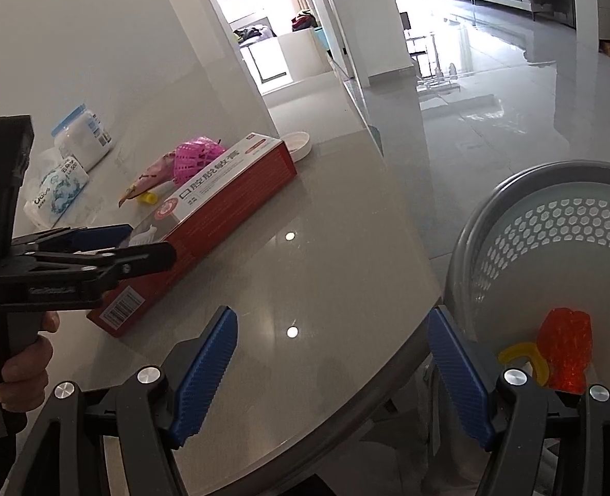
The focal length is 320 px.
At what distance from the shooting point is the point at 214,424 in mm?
150

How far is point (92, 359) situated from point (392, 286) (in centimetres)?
25.2

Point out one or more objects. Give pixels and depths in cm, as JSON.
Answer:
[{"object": "toothpaste box", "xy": [223, 216], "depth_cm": 24.0}]

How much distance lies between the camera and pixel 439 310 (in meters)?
0.105

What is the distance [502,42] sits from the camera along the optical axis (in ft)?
7.002

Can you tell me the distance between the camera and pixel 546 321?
29.4 cm

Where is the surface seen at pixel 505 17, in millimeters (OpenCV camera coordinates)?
(2569, -3048, 2690)

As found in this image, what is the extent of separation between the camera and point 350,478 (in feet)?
2.154

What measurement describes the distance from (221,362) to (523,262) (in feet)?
0.929

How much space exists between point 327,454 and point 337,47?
2793 mm

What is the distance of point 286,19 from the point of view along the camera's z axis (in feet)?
14.575

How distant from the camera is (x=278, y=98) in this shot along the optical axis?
0.429 meters

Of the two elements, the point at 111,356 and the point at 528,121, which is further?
the point at 528,121

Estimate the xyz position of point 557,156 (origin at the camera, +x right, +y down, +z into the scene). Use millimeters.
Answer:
(1173, -423, 1084)

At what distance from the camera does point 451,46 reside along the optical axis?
234.5cm

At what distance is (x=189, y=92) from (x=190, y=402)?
0.863 metres

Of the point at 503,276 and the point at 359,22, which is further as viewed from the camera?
the point at 359,22

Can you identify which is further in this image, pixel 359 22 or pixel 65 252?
pixel 359 22
